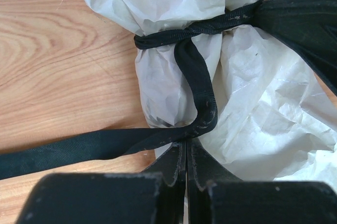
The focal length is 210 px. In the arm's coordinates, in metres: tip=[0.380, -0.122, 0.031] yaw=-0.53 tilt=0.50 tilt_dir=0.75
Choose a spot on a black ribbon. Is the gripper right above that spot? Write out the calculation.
Black ribbon: pixel (76, 146)
Going straight down, the gripper lands at: (183, 120)
Offset right in the image ≈ -0.084 m
Offset up in the image ≈ -0.015 m
Image right, in the arm's axes = (cos(yaw), sin(yaw)) = (cos(-0.53), sin(-0.53)) = (0.863, -0.506)
Image up, in the arm's axes = (-sin(yaw), cos(yaw)) = (0.506, 0.863)
Move = offset right · image right + offset up · image up = -0.084 · (0.863, -0.506) + (-0.015) · (0.506, 0.863) = (-0.080, 0.030) m
Target = tip + move = (0.380, -0.122) + (-0.080, 0.030) = (0.300, -0.092) m
Distance to move = √((-0.080)² + 0.030²) = 0.085 m
Lined up (within 0.02 m)? 0.085 ≥ 0.02, so no
